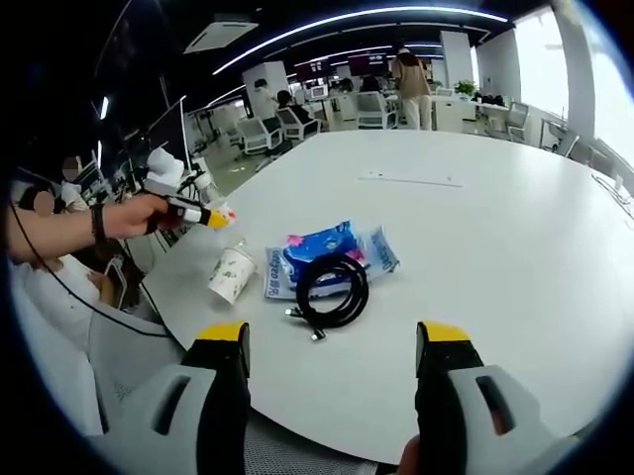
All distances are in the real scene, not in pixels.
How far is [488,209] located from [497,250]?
5.17 inches

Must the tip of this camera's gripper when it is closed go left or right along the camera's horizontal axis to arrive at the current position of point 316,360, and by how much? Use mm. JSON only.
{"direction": "left", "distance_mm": 24}

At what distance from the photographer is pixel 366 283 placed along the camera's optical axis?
0.269 meters

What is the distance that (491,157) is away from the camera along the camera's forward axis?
0.550 metres

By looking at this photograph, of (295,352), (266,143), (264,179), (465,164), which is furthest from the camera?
(266,143)

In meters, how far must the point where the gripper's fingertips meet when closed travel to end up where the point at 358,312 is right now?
0.134

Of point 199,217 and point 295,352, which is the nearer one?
point 295,352

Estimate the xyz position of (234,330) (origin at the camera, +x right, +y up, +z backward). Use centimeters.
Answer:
(-4.5, -4.9, -8.7)

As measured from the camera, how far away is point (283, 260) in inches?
12.40

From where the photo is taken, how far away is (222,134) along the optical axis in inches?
180.75

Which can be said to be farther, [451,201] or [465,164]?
[465,164]

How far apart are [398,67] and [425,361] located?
284.0 cm

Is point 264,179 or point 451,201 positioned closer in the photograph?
point 451,201

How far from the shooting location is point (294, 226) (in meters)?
0.448

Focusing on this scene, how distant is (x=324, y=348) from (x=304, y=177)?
53.0 cm

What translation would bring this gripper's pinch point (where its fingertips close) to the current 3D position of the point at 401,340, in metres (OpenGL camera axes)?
(0.079, -0.077, -0.088)

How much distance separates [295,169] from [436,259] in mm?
581

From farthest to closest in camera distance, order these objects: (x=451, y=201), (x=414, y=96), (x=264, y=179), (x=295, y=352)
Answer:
1. (x=414, y=96)
2. (x=264, y=179)
3. (x=451, y=201)
4. (x=295, y=352)

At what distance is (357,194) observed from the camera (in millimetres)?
499

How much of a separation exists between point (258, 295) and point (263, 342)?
8.8cm

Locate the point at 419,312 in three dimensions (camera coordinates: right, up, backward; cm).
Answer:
(12.0, -10.6, -23.8)

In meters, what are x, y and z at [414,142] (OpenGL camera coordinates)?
(0.364, 0.369, -0.759)

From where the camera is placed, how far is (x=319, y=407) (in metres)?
0.170

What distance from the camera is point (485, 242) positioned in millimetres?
292

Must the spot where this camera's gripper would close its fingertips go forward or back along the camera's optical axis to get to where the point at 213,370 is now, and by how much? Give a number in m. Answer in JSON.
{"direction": "back", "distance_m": 0.070}

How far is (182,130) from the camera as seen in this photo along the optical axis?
1.478 ft

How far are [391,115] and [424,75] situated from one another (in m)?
0.755
